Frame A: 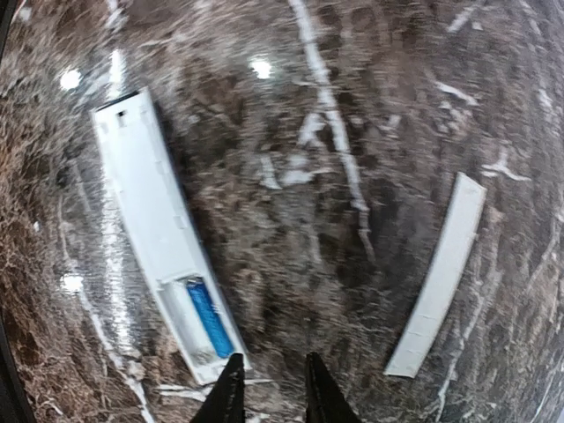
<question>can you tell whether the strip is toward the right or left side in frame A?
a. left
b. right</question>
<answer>b.</answer>
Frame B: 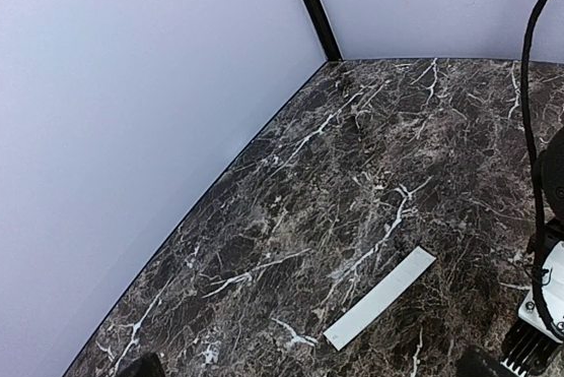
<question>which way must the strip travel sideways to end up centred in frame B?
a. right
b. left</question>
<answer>b.</answer>
